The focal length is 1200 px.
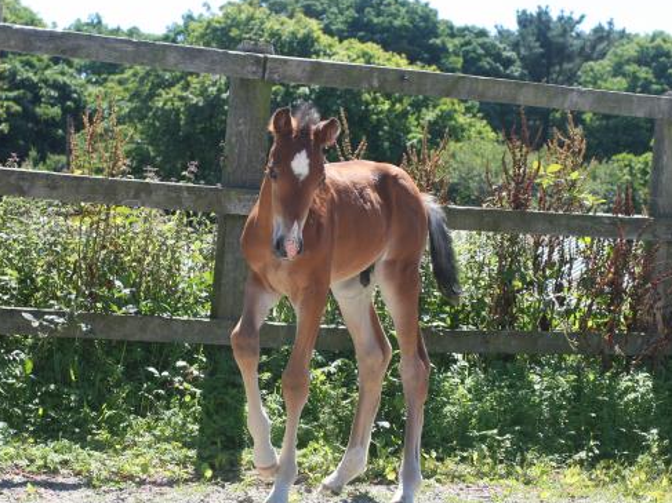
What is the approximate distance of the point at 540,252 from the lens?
8.43m

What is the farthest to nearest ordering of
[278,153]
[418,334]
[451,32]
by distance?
[451,32]
[418,334]
[278,153]

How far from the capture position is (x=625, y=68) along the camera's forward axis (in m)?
62.1

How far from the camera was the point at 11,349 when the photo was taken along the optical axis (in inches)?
282

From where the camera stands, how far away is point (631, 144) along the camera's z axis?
161 feet

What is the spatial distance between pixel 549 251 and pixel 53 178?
3523 millimetres

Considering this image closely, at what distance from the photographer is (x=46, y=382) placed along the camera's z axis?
703cm

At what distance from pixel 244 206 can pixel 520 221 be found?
1937mm

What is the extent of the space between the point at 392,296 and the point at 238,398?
1239 millimetres

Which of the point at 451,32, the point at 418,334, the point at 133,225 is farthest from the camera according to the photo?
the point at 451,32

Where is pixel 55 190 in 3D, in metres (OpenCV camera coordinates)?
(-1.59, -0.34, 6.85)

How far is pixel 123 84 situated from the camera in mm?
41026

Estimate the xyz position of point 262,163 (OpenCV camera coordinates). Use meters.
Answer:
(-0.45, -0.54, 7.42)

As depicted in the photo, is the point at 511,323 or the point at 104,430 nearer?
the point at 104,430

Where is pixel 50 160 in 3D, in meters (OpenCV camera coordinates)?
(-6.80, -2.16, 28.78)

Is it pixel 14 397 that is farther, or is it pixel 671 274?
pixel 671 274

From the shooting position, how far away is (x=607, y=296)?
8.36m

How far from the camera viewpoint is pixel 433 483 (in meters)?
6.50

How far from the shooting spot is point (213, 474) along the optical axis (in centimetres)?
625

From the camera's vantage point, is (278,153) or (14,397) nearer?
(278,153)

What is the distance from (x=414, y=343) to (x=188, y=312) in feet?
6.18

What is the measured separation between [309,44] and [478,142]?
19.8 feet

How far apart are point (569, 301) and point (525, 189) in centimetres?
86
